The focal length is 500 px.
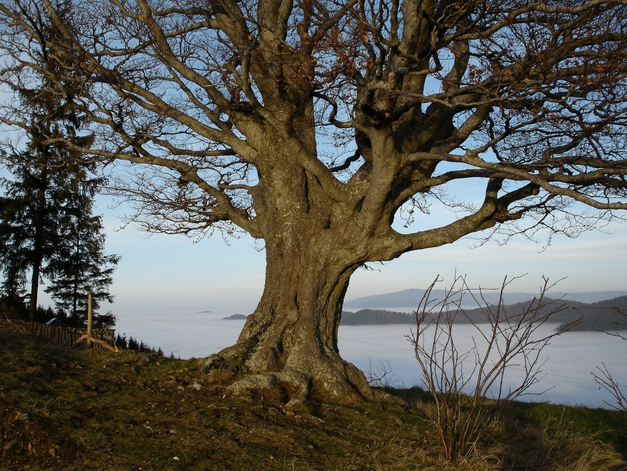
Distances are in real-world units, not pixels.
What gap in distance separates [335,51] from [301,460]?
4710 mm

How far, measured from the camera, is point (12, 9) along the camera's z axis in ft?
27.2

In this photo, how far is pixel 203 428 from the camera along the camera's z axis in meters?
5.04

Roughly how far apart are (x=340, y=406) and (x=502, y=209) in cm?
394

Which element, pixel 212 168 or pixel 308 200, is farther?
pixel 212 168

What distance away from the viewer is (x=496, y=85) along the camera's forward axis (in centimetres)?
612

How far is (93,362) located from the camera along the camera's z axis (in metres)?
7.44

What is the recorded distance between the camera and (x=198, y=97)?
848cm

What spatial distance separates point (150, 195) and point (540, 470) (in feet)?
26.2

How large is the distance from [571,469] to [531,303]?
1831 mm

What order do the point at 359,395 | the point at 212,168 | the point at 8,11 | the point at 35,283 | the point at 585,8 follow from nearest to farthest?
the point at 585,8 < the point at 359,395 < the point at 8,11 < the point at 212,168 < the point at 35,283

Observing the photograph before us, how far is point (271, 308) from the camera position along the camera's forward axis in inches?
313

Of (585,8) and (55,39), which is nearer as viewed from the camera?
(585,8)

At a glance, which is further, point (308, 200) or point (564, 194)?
point (308, 200)

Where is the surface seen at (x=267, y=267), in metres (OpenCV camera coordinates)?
(-0.77, 0.53, 8.28)

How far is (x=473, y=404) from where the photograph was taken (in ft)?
13.8

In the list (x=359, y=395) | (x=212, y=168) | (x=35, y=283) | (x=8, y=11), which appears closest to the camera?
(x=359, y=395)

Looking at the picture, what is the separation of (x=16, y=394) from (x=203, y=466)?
2.42 metres

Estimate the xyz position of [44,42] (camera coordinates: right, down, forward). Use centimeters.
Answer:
(-435, -311, 800)

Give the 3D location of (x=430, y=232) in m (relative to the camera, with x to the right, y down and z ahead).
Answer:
(1.78, -0.05, 7.56)

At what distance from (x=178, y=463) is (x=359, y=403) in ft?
9.90

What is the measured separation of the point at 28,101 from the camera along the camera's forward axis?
34.9 feet

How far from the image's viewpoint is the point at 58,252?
15852 mm
